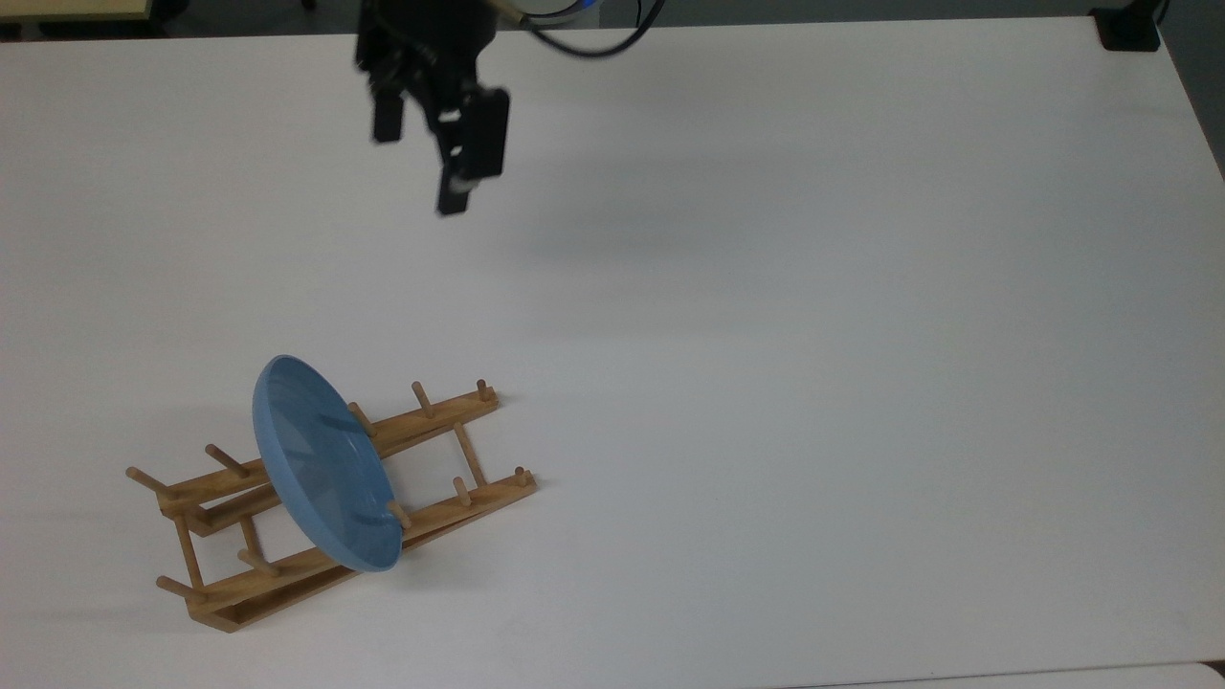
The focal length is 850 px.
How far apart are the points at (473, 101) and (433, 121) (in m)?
0.044
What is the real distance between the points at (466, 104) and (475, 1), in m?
0.059
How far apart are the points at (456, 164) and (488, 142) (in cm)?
3.1
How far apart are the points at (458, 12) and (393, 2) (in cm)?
3.9
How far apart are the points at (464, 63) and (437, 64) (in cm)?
1.8
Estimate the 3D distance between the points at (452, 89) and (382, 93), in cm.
10.1
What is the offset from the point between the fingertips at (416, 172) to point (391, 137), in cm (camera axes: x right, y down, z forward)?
-2.3, -3.0, 2.0
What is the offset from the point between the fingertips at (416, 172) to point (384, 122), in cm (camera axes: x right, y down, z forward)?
-2.5, -3.8, 0.7
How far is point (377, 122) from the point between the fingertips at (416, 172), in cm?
4.7
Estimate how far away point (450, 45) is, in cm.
51.3
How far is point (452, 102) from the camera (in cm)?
55.1
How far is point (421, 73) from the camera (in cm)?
53.5
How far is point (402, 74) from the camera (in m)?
0.568
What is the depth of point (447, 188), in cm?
57.2
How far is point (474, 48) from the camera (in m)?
0.523
